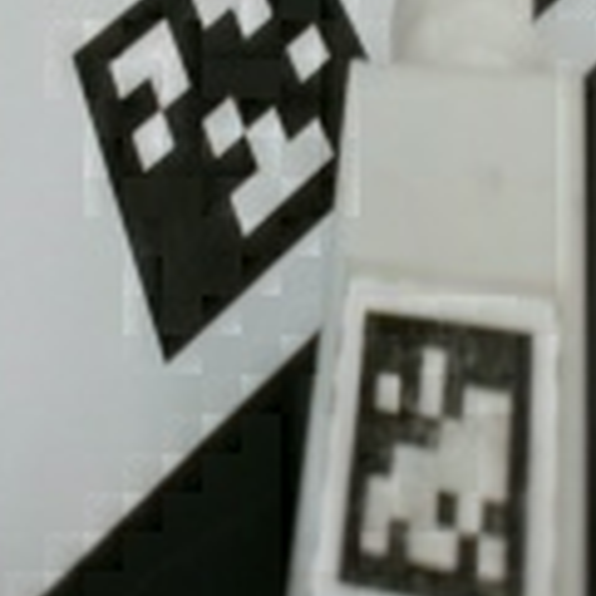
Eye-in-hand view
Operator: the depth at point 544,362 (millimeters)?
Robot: 86
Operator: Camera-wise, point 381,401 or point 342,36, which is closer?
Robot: point 381,401
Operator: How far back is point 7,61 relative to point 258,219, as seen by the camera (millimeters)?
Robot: 22
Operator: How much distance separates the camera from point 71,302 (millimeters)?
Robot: 135
